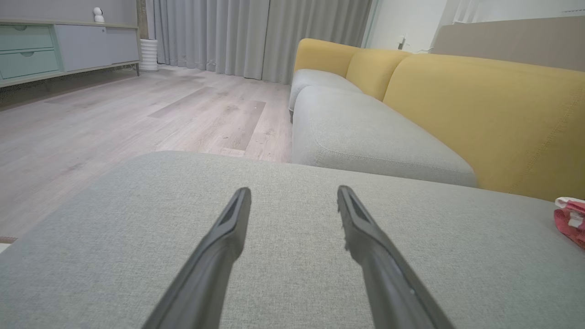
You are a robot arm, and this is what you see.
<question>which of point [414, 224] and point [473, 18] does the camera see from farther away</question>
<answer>Point [473, 18].</answer>
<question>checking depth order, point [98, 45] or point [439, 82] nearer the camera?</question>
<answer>Point [439, 82].</answer>
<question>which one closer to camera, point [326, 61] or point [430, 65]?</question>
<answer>Point [430, 65].</answer>
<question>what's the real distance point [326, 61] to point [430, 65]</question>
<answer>1.708 m.</answer>
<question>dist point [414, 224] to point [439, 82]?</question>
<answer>1.002 m.</answer>
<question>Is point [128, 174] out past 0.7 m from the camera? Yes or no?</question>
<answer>No.</answer>
